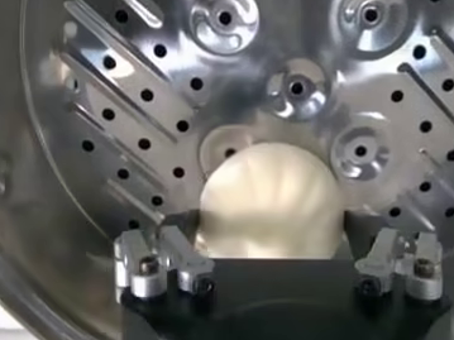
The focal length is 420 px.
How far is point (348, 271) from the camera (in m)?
0.156
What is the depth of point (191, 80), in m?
0.220
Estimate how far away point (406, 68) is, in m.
0.215
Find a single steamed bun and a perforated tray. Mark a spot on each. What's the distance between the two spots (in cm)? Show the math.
Single steamed bun: at (267, 201), depth ≈ 22.8 cm
Perforated tray: at (224, 20), depth ≈ 21.2 cm
Offset in the image plane ≈ 9.8 cm
Depth offset = 22.8 - 21.2 = 1.6 cm
Distance = sqrt(offset in the image plane^2 + depth offset^2) = sqrt(9.8^2 + 1.6^2) = 9.9 cm
